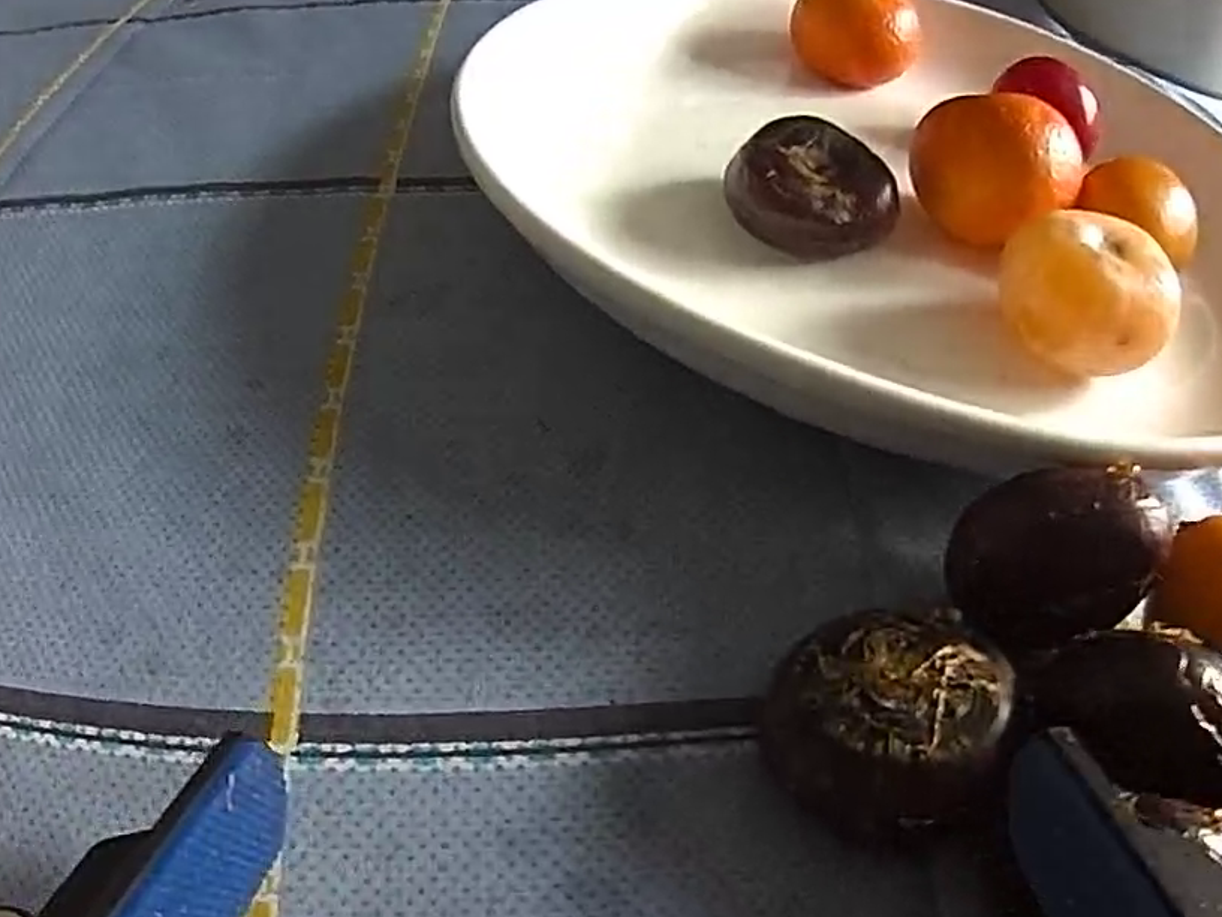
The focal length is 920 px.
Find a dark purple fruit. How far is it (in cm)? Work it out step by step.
Position in the image: (810, 191)
Endpoints: (742, 145), (882, 238)
Span in pixels = √((882 − 742)² + (238 − 145)²) = 168 px
Real span ≈ 4.1 cm
Depth = focal length × real span ÷ span in pixels = 920 × 4.1 ÷ 168 = 22.5 cm
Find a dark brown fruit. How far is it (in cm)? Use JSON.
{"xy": [1052, 555], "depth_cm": 13.9}
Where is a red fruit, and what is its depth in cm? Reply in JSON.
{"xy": [1035, 75], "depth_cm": 25.1}
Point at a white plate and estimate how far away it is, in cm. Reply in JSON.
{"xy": [602, 108], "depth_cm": 26.0}
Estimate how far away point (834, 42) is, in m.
0.283
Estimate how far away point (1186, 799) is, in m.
0.110
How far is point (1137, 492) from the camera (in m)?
0.137
